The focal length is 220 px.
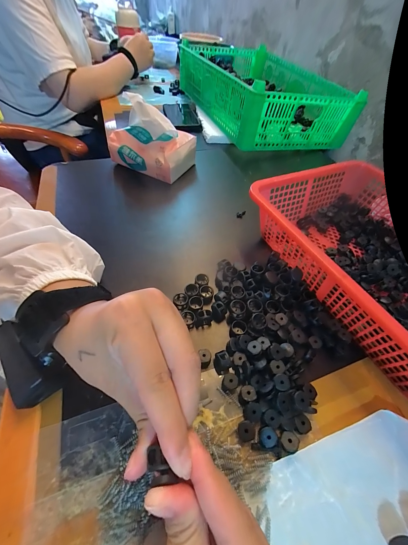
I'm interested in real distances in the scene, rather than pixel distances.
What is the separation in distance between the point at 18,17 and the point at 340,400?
35.53 inches

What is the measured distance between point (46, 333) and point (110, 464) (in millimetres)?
108

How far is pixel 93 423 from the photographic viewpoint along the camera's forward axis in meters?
0.176

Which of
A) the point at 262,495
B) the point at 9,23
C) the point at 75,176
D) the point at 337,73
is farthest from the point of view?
the point at 337,73

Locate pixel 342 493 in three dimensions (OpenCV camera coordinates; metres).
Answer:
(0.103, 0.164, 0.160)

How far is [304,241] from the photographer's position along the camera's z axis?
21.9cm

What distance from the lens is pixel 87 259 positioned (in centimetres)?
23.4

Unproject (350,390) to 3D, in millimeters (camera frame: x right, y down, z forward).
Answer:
(140, 112, 205)

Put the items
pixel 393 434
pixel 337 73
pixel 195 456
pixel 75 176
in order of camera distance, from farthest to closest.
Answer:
pixel 337 73 → pixel 75 176 → pixel 393 434 → pixel 195 456

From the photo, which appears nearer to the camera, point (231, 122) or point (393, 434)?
point (393, 434)

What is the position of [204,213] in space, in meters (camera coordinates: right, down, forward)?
(0.001, -0.098, 0.359)

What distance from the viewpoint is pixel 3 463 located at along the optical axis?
15.6 cm

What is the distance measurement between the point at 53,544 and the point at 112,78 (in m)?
0.869

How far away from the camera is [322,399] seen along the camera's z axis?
19.8cm

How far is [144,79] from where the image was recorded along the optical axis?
2.602ft

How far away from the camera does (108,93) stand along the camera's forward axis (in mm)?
619

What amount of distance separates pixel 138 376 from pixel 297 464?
15.0cm

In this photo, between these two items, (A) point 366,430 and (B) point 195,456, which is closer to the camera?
(B) point 195,456

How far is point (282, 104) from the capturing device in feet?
1.374

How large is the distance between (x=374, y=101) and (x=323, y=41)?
0.845 feet

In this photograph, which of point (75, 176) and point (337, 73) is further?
point (337, 73)

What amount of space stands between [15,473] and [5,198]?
24.9 centimetres

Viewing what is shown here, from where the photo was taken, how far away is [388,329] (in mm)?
179
